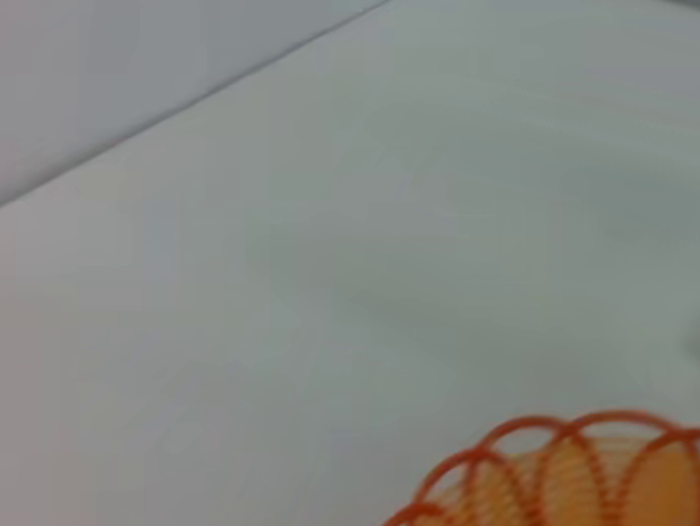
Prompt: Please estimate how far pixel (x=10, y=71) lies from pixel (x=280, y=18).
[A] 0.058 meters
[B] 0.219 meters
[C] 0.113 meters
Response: [B] 0.219 meters

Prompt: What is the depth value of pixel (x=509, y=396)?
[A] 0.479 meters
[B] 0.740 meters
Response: [A] 0.479 meters

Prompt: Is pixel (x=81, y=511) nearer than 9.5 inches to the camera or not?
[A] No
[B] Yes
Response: [A] No

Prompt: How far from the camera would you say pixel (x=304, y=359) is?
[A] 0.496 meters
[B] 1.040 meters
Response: [A] 0.496 meters

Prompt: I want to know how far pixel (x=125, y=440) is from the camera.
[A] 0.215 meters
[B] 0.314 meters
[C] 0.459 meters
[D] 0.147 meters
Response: [C] 0.459 meters

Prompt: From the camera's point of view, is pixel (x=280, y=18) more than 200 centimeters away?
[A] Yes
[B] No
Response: [B] No

